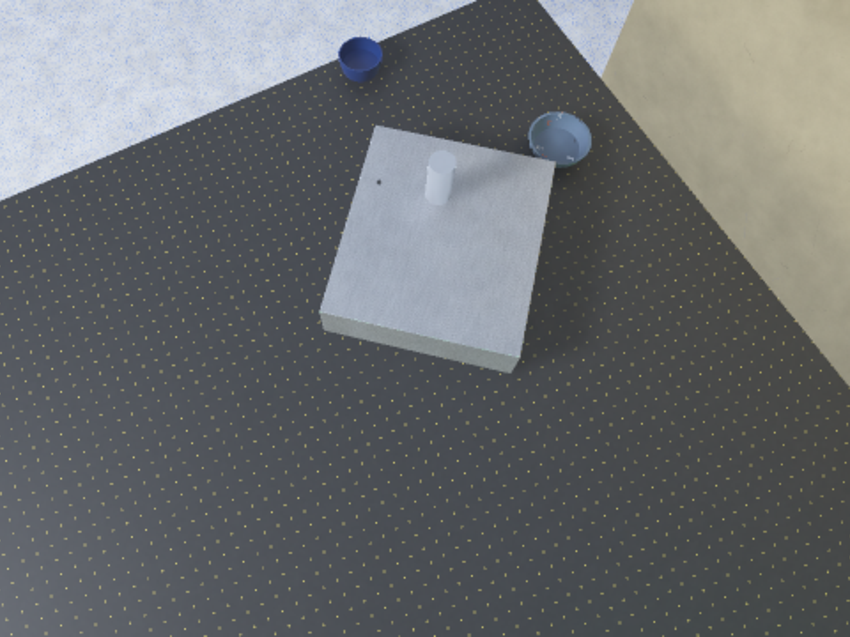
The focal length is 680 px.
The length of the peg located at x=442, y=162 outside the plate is 5.5 centimeters.
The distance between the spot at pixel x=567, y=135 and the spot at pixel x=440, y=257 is 23.1 centimeters.
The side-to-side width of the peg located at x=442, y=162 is 2.5 centimeters.
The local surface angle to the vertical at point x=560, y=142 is 90 degrees.
